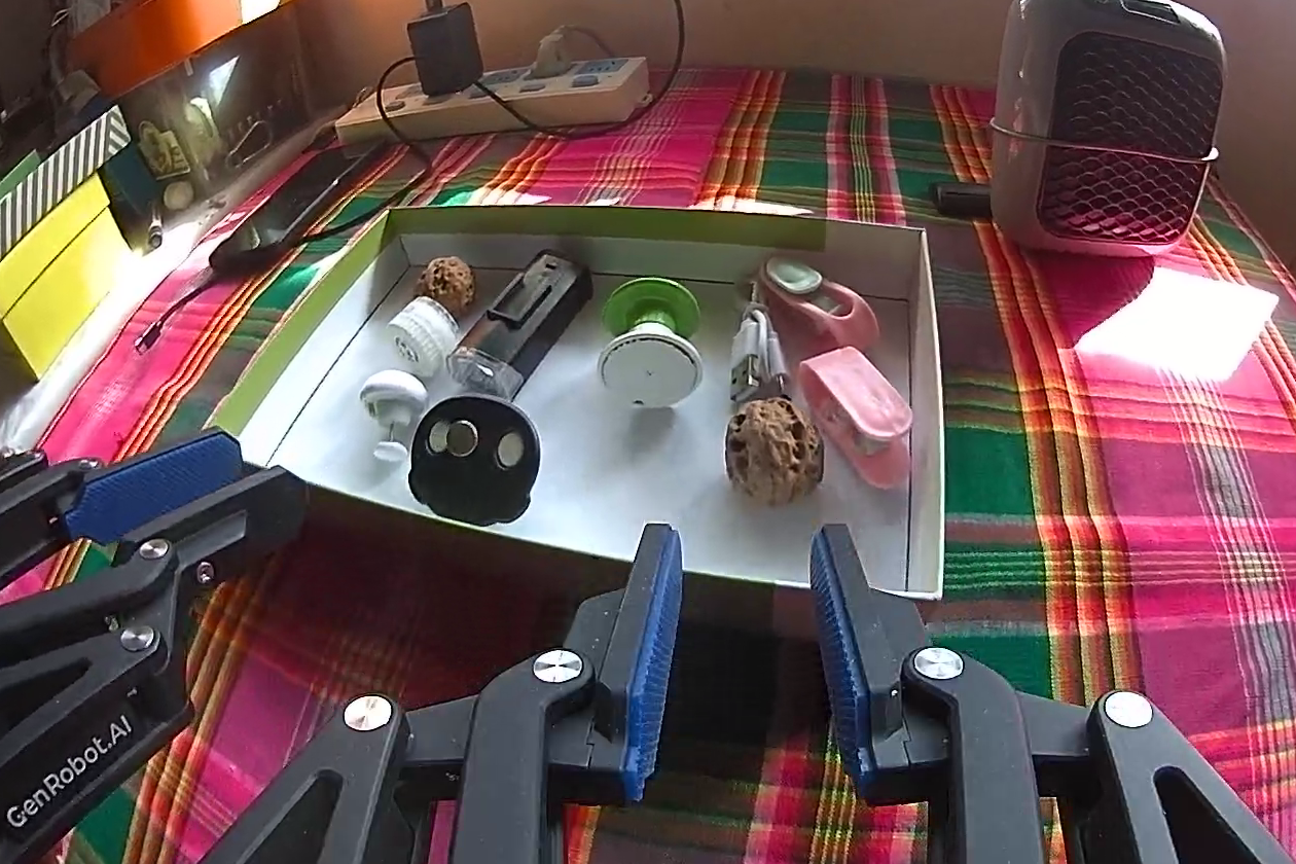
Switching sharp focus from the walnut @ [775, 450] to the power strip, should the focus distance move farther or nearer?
farther
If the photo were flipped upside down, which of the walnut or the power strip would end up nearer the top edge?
the walnut
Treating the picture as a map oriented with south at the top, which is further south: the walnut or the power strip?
the power strip
